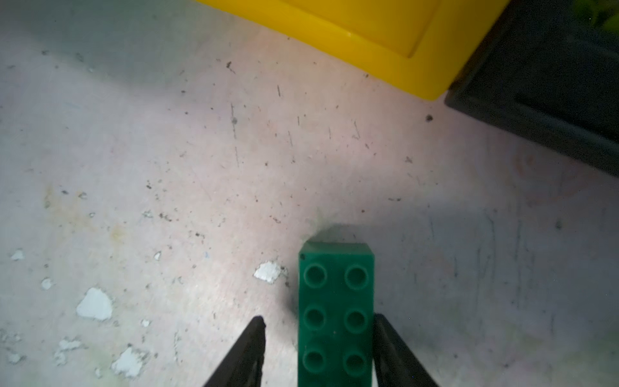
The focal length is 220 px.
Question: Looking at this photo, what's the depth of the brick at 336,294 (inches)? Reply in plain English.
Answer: 3.5 inches from the camera.

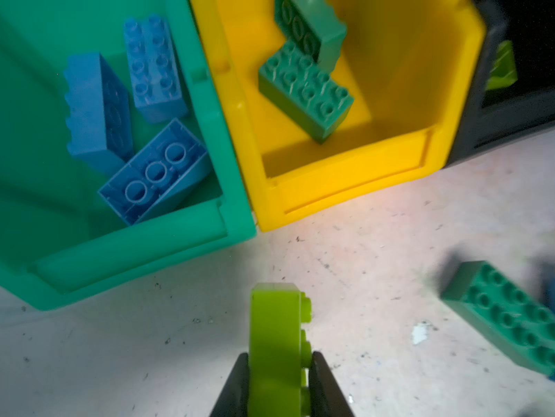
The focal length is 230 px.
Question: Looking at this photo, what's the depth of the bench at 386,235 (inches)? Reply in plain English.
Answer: 6.6 inches from the camera.

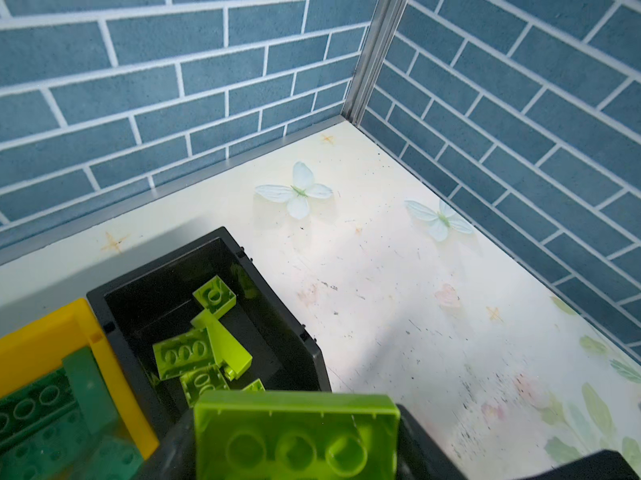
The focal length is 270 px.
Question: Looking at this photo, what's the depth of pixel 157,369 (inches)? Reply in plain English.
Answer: 9.2 inches from the camera.

